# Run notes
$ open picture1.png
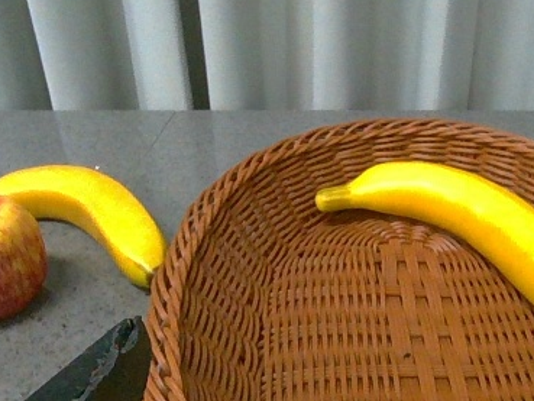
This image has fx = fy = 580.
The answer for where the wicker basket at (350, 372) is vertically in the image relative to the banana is down.
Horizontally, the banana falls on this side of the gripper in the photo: left
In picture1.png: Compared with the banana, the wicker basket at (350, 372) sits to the right in the photo.
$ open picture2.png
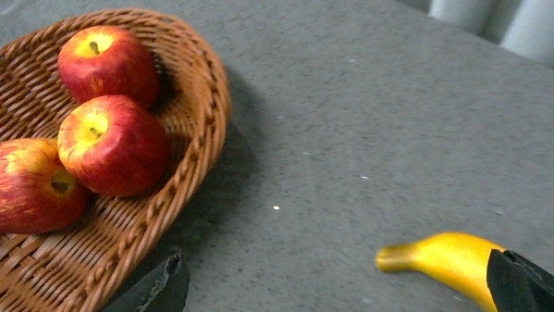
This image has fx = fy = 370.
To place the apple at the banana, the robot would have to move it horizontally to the right in the image.
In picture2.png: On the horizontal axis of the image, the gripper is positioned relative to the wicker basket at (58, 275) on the right.
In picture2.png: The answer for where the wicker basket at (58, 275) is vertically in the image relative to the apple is down.
